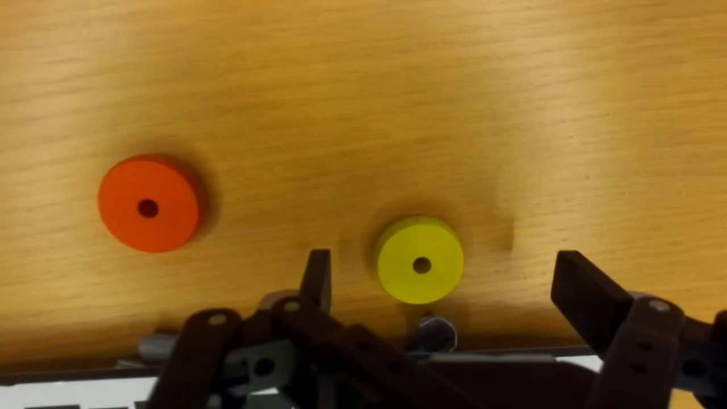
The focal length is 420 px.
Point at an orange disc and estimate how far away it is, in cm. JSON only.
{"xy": [150, 192], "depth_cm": 15.1}
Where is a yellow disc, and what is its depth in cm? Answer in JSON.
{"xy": [420, 257], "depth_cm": 17.3}
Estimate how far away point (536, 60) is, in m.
0.159
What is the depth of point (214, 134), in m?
0.157
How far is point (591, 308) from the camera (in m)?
0.133
